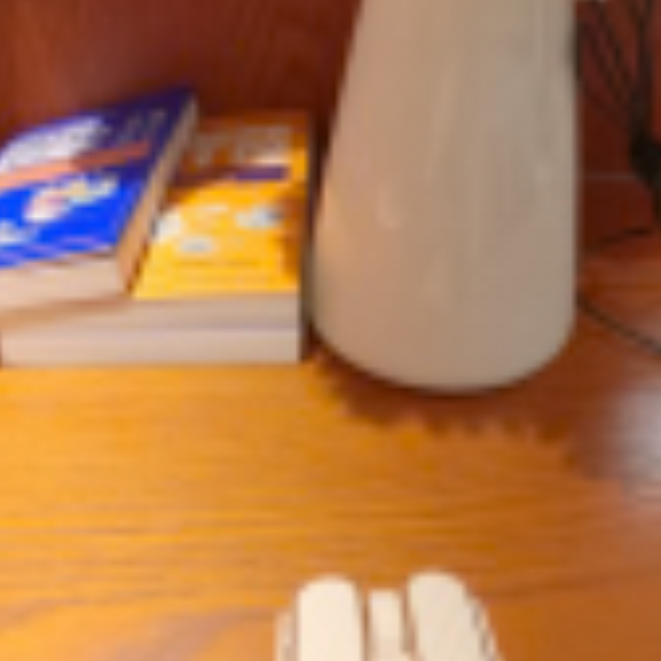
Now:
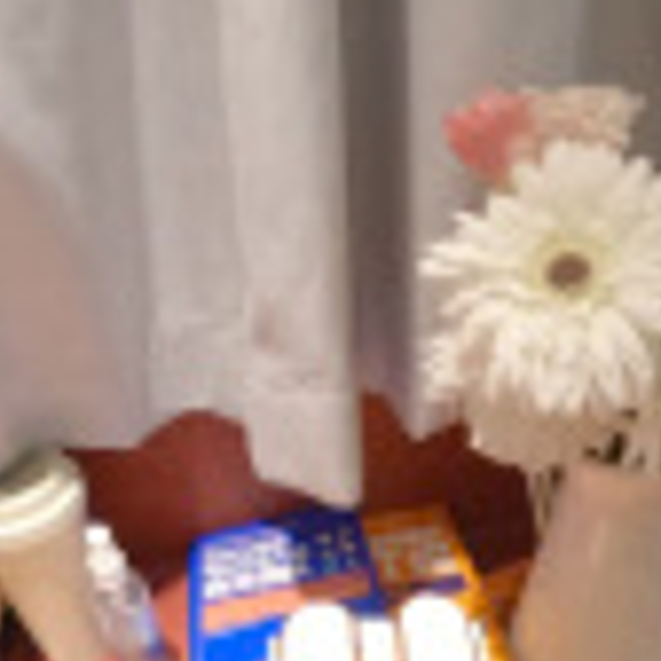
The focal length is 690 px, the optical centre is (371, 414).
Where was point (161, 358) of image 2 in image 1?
out of view
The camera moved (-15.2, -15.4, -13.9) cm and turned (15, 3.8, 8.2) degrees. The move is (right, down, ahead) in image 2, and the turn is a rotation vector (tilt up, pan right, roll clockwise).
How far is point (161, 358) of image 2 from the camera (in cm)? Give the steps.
In image 1: out of view, so can't triangulate
Depth by eye: about 46.9 cm
